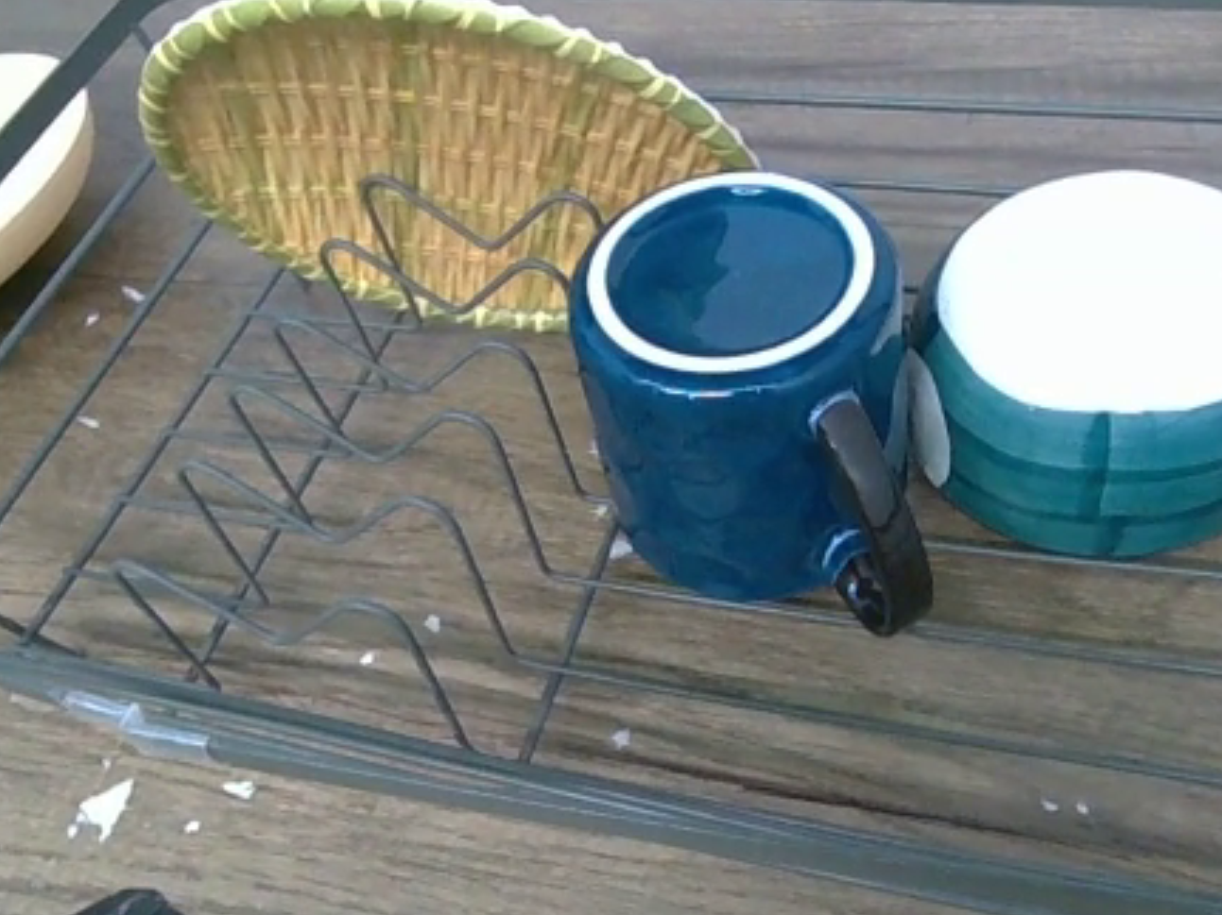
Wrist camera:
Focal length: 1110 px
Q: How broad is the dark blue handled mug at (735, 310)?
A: 0.079 m
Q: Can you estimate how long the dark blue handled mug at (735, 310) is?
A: 0.115 m
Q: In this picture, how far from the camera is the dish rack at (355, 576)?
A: 0.366 m
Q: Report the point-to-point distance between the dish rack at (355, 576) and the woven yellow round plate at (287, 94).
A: 0.149 m
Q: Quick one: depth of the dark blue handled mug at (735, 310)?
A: 0.264 m
